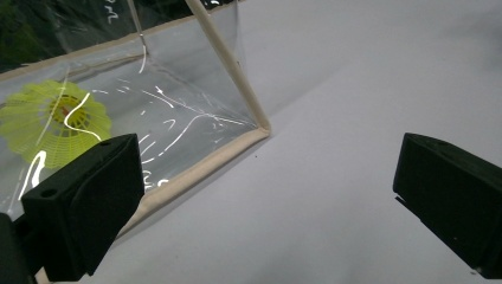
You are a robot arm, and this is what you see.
the spot at pixel column 382, row 138 depth:
19.8cm
straight-line distance the spot at pixel column 119, row 77 to the spot at pixel column 344, row 185:
27.7cm
depth to the spot at pixel column 344, row 185:
16.7cm
the spot at pixel column 197, row 39 depth from viewpoint:
38.2cm
est. distance the spot at pixel column 197, row 39 to the spot at pixel column 110, row 251:
32.2cm
camera range to the spot at pixel column 342, row 86:
25.8cm
